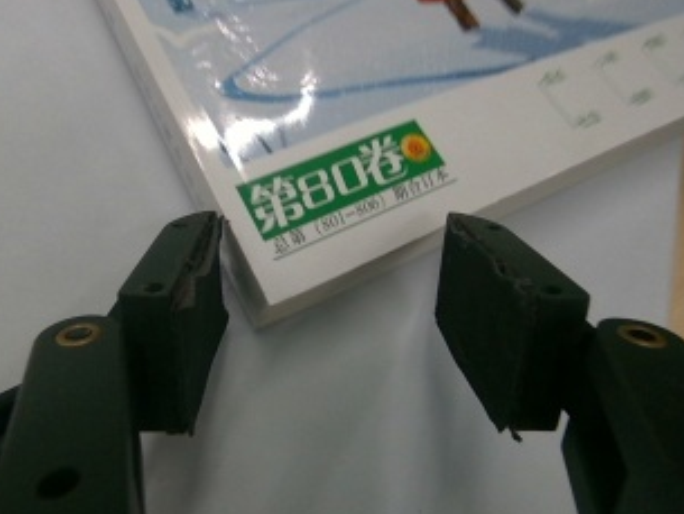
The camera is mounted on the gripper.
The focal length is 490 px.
the spot at pixel (169, 393) z distance from camera: 0.071 m
estimated depth of the spot at pixel (102, 355): 0.062 m
the magazine at (409, 90) depth: 0.121 m
the spot at pixel (344, 216) camera distance: 0.102 m
the spot at pixel (281, 142) range from camera: 0.104 m
